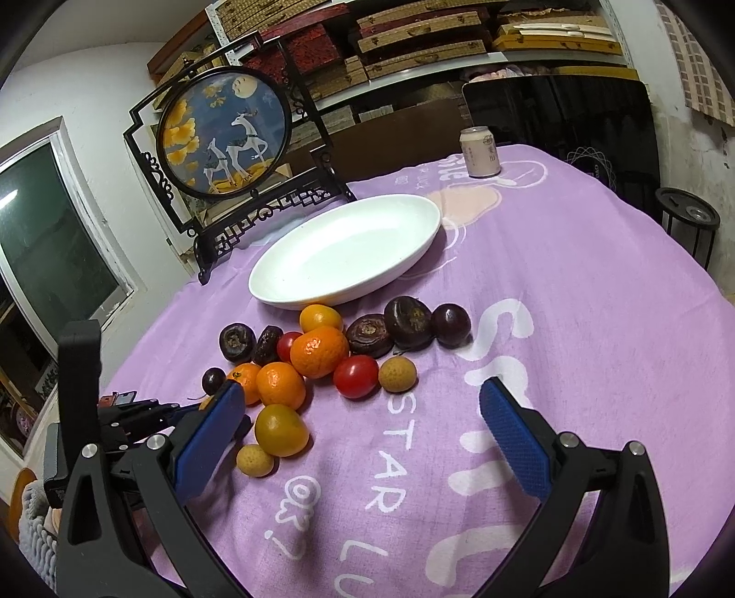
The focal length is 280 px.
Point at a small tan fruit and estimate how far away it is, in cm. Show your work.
Pixel: (396, 376)
Edges: (378, 374), (416, 374)
Size in pixels = 416 - 378 = 38 px
Physical size ≈ 2.5 cm
Distance from the camera = focal length · physical size / size in pixels = 280 · 2.5 / 38 = 18.4 cm
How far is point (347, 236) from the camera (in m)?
0.424
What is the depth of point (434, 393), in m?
0.175
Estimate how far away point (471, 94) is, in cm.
82.4
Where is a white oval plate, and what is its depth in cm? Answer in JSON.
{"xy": [348, 252], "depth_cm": 37.8}
